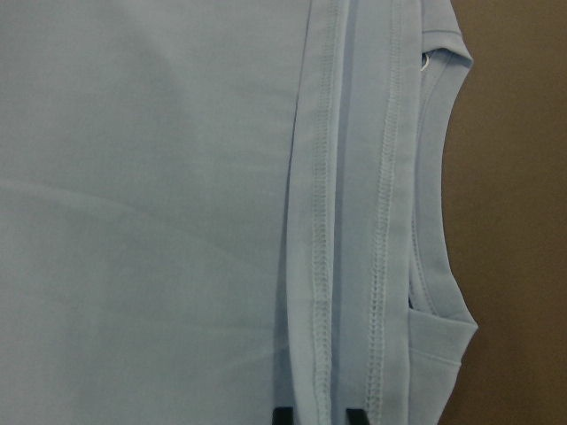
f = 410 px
Measured from the camera, point <445, 368> is 18 cm away.
Seen from the camera, of point <126, 133> and point <301, 359> the further one is point <126, 133>.
As for point <28, 163> and point <333, 343>, the farther away is point <28, 163>.
